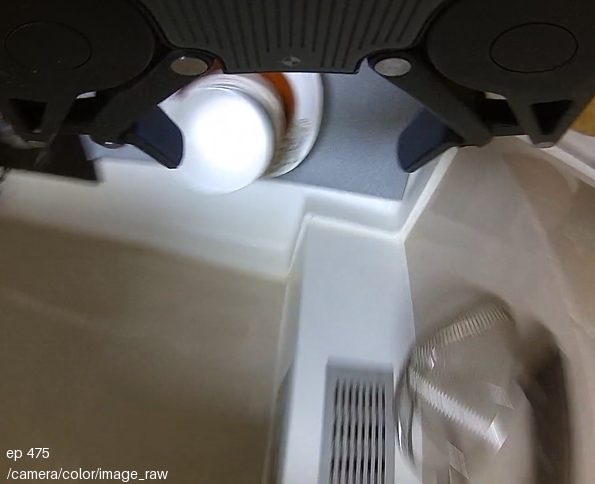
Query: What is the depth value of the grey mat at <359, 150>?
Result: approx. 461 millimeters
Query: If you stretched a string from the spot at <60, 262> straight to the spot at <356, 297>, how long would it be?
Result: approx. 516 millimeters
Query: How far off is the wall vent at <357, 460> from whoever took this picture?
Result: approx. 304 millimeters
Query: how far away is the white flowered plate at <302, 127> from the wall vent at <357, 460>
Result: approx. 389 millimeters
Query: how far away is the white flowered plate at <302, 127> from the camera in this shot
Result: approx. 419 millimeters
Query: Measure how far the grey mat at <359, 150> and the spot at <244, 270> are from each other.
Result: approx. 287 millimeters
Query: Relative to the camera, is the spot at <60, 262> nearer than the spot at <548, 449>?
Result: no
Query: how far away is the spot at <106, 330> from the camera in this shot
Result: approx. 474 millimeters
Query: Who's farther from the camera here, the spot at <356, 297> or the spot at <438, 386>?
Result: the spot at <356, 297>
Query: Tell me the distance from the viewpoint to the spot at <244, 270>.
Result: approx. 603 millimeters
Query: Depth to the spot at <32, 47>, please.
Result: approx. 43 millimeters
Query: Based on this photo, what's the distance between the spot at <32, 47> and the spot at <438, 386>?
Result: approx. 293 millimeters
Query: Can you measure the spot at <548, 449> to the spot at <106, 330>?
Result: approx. 561 millimeters
